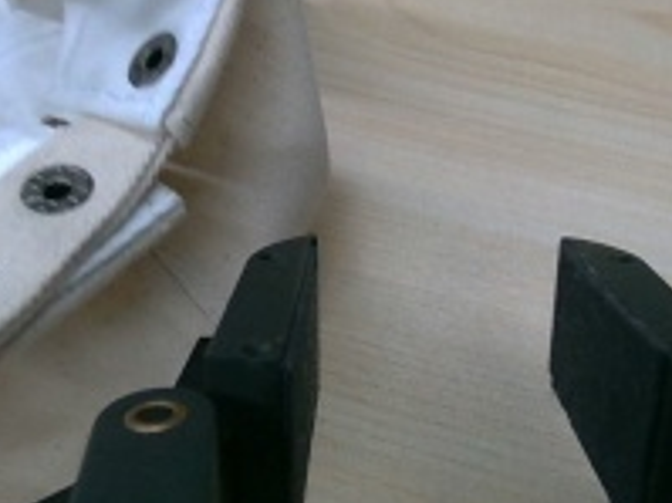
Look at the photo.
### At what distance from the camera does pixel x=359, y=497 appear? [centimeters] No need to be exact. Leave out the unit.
14

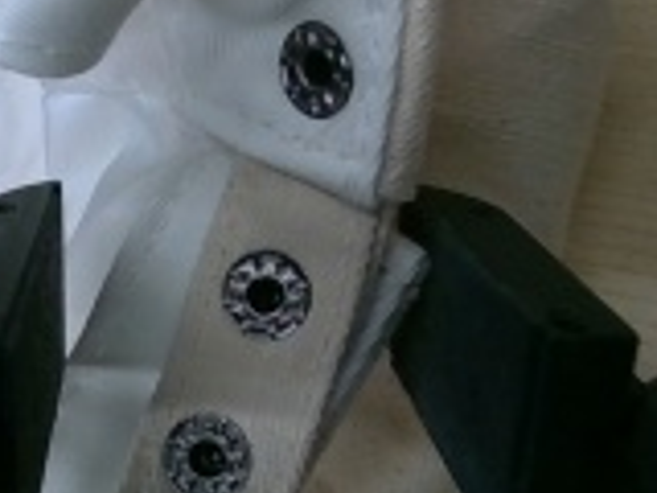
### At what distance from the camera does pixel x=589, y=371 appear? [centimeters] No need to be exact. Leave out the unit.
7

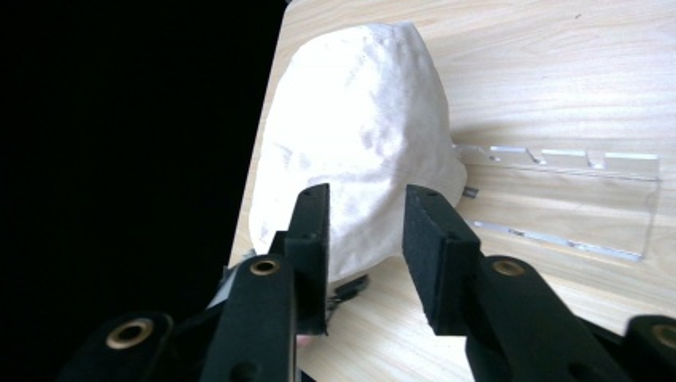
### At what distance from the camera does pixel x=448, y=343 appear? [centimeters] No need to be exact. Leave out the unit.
35

